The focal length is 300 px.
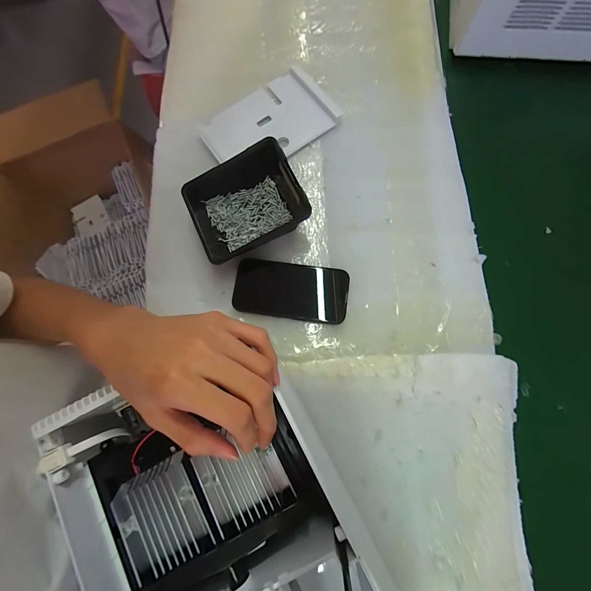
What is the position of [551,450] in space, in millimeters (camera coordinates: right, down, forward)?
(467, 283, 551)

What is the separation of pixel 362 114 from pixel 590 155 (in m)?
0.432

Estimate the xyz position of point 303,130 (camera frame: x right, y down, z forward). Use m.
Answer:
(0.011, -0.257, 0.457)

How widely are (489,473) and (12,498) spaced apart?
18.47 inches

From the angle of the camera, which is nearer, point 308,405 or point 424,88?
point 308,405

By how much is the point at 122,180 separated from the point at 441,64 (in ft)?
3.442

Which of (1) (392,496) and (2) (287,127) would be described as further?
(2) (287,127)

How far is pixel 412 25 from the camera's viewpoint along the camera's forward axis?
51.2cm

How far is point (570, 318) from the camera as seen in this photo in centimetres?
60.2

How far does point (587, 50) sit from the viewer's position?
0.445 m

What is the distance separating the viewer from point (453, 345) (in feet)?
1.219

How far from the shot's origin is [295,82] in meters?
0.475

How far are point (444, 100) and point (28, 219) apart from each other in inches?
55.54

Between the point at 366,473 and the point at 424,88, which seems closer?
the point at 366,473

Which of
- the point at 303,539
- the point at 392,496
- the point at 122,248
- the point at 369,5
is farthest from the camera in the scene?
the point at 122,248

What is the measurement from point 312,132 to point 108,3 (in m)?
0.708

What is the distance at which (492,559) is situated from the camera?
0.330 meters

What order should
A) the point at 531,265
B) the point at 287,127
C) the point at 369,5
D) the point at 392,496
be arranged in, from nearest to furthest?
the point at 392,496
the point at 287,127
the point at 369,5
the point at 531,265

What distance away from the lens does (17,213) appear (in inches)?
42.45

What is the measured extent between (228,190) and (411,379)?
1.155ft

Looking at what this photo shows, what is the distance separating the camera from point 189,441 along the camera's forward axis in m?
0.194

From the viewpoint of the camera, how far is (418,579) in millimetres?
331

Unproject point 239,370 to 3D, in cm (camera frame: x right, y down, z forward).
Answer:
(-3.7, 4.9, 19.5)
